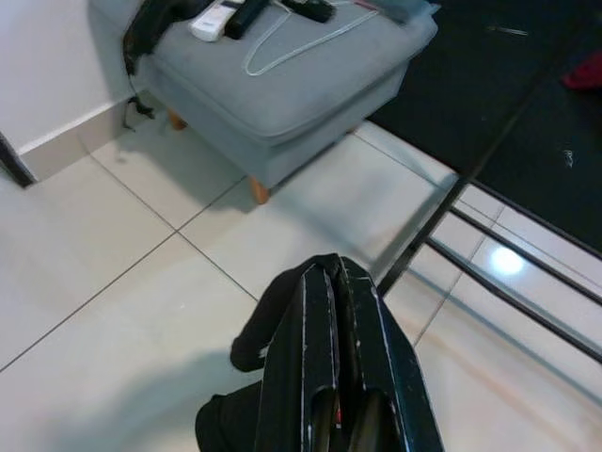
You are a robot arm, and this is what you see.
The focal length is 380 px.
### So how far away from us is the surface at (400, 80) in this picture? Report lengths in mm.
Approx. 901 mm

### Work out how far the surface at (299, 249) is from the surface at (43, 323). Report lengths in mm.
Approx. 551 mm

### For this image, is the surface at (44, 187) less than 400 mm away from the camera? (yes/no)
No

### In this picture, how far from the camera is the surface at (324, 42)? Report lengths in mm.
Approx. 707 mm

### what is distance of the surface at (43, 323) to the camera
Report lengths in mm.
Approx. 763 mm

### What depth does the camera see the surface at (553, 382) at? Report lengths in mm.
Approx. 777 mm

